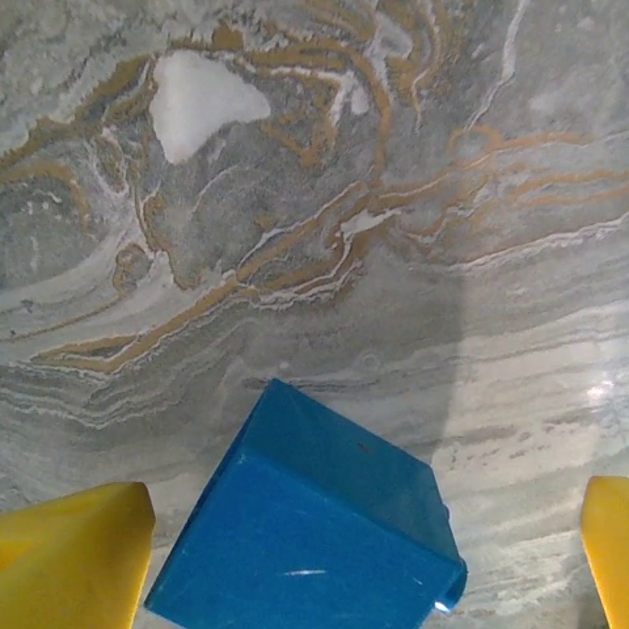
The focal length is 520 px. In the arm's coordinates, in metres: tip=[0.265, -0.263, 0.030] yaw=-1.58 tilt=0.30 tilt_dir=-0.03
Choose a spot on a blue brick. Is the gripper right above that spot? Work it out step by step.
Blue brick: pixel (312, 526)
Spot straight below the gripper: (363, 508)
Offset right in the picture ≈ -0.007 m
Offset up in the picture ≈ 0.007 m (measured parallel to the ground, though from here the point appears below the landing spot)
Picture right, in the arm's axes = (cos(yaw), sin(yaw)) = (cos(-1.58), sin(-1.58)) = (-0.009, -1.000)
Picture up, in the arm's axes = (-sin(yaw), cos(yaw)) = (1.000, -0.009)
Move = offset right × picture right + offset up × picture up = -0.007 × (-0.009, -1.000) + 0.007 × (1.000, -0.009) = (0.007, 0.007) m
Goal = tip + move = (0.265, -0.263) + (0.007, 0.007) = (0.272, -0.256) m
Length of the move = √(0.007² + 0.007²) = 0.010 m
Lined up (within 0.02 m)? 0.010 < 0.02, so yes
